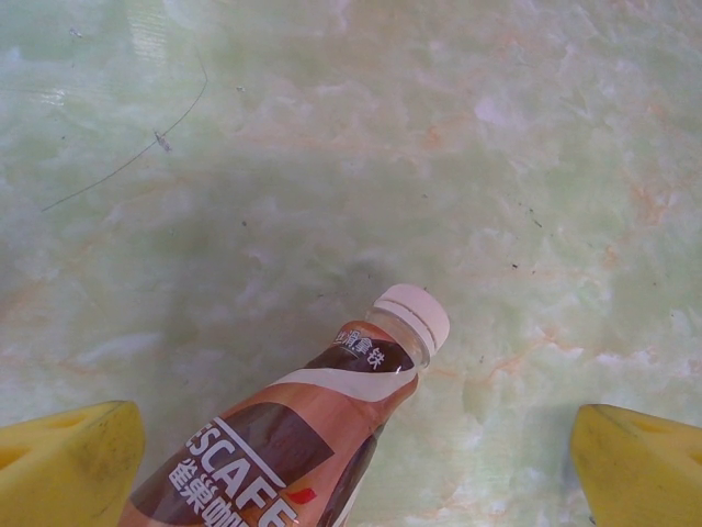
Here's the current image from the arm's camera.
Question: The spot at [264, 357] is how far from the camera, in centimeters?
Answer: 18.0

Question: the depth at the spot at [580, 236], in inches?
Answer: 9.5

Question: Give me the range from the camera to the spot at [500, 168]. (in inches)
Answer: 9.3

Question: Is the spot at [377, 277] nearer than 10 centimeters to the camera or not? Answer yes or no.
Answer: no

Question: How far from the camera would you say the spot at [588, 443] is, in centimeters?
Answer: 8.8

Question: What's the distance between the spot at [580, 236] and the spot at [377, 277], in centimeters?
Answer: 12.4

